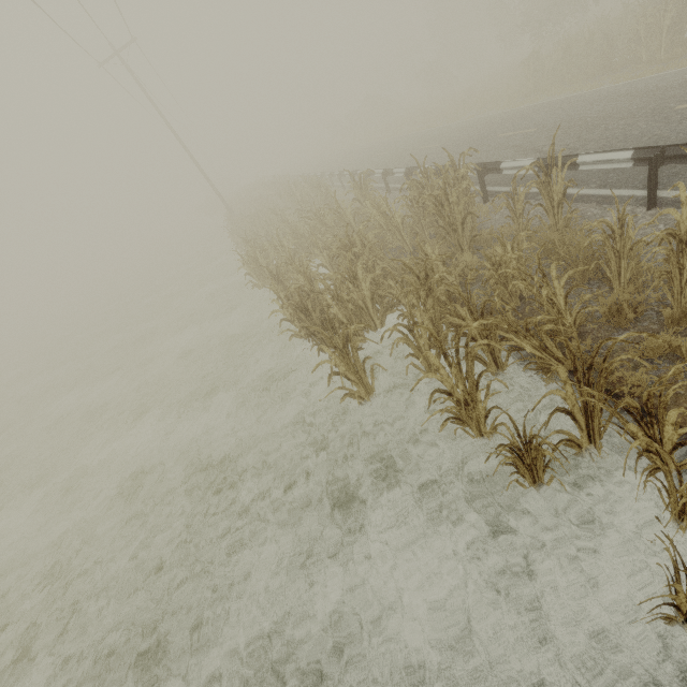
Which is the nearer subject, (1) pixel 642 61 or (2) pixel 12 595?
(2) pixel 12 595

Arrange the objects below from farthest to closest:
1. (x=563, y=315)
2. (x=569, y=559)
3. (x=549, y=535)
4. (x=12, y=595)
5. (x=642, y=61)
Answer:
(x=642, y=61)
(x=12, y=595)
(x=563, y=315)
(x=549, y=535)
(x=569, y=559)

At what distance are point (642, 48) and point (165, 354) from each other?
22051mm

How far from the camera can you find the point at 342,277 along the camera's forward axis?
6.58 metres

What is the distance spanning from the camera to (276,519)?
5082 mm

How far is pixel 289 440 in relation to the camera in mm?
6250

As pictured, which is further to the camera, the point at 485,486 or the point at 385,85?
the point at 385,85

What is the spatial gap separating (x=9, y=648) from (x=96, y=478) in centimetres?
335

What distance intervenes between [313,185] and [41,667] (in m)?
17.3

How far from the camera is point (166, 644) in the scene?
438 cm

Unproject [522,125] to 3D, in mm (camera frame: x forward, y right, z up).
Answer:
(12727, 6622, 8093)

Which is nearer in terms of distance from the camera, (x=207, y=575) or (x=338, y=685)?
(x=338, y=685)

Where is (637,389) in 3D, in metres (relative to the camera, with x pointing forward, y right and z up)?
(3.80, 3.25, -0.50)

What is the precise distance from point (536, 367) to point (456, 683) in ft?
11.3

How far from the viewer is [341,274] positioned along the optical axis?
6535 millimetres

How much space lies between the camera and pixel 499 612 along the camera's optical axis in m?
3.17

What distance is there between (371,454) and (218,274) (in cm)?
1704

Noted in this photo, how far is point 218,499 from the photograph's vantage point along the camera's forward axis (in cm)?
593

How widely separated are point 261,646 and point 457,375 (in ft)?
12.3

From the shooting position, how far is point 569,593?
3055 mm

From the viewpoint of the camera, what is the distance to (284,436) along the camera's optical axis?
21.0 feet

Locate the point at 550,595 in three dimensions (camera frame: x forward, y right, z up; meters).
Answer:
(3.10, 1.87, -2.27)

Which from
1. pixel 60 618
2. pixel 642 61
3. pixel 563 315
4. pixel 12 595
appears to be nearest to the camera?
pixel 563 315
